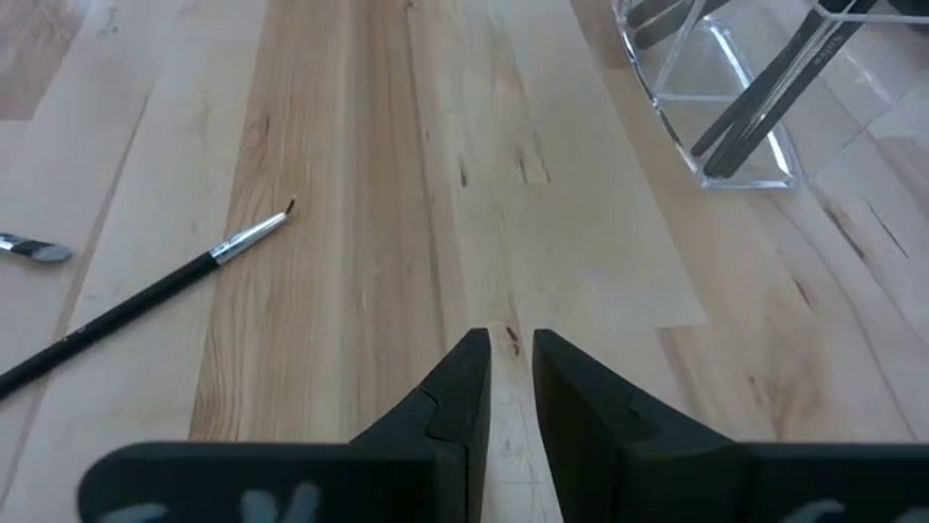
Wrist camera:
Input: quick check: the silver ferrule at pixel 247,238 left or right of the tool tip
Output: left
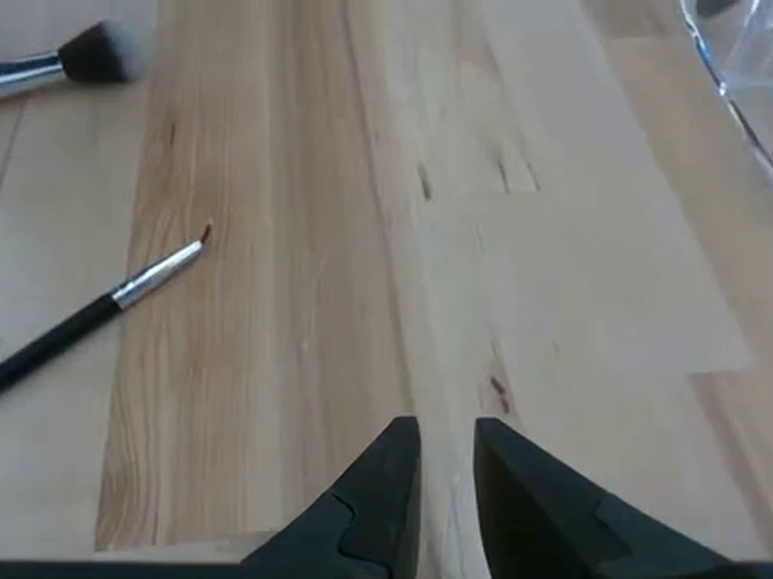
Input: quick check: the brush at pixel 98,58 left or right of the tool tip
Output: left
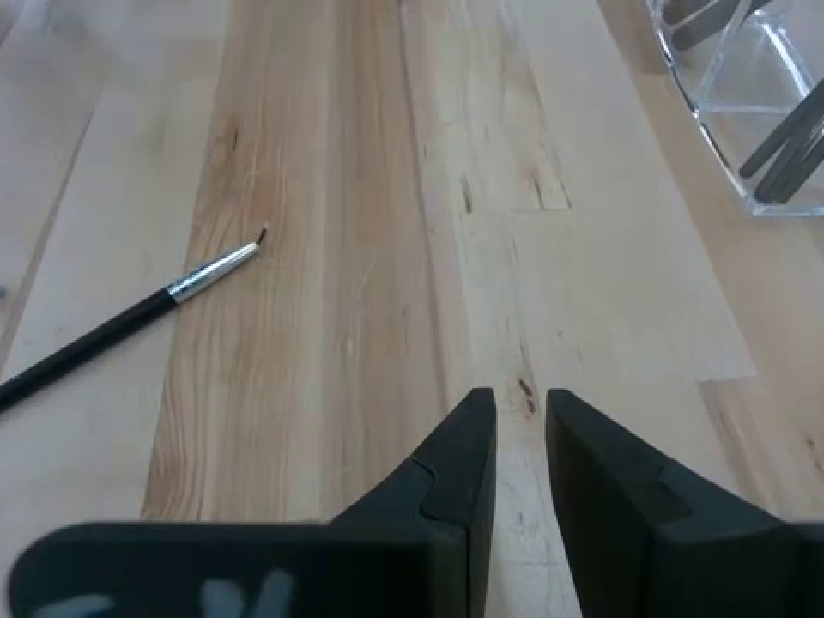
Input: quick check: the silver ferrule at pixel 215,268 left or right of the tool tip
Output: left
